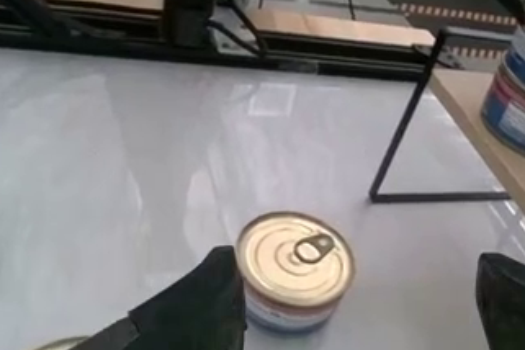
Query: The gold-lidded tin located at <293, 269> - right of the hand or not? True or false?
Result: False.
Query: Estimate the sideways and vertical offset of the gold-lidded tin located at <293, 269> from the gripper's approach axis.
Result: Left by 1.2in, down by 5.3in.
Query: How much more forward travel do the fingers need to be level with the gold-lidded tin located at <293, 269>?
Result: Approximately 9.1in.
